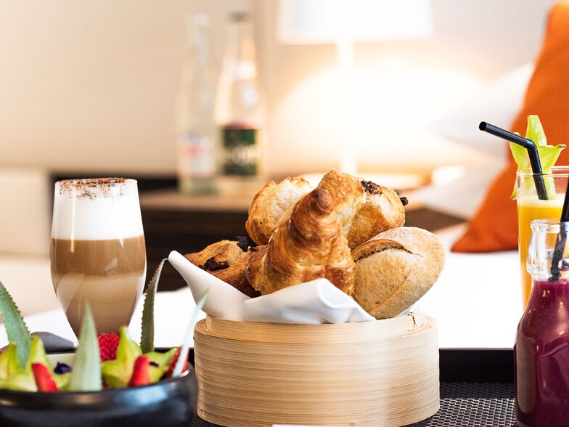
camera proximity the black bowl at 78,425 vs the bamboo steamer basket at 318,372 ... black bowl
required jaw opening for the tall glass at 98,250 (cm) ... 7.5
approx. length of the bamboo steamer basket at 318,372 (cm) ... 16.3
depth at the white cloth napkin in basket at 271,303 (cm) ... 95.0
